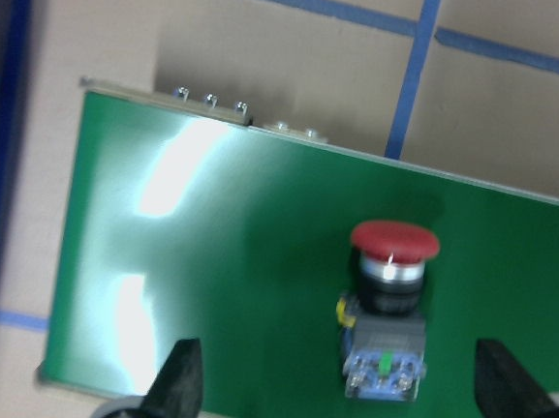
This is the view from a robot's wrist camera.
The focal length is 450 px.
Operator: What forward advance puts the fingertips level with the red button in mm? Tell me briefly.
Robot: 57 millimeters more.
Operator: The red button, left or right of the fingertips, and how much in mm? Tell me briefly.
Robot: Should be 21 millimeters to the right.
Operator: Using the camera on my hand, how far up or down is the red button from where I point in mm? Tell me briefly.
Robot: Nudge it 27 millimeters up.
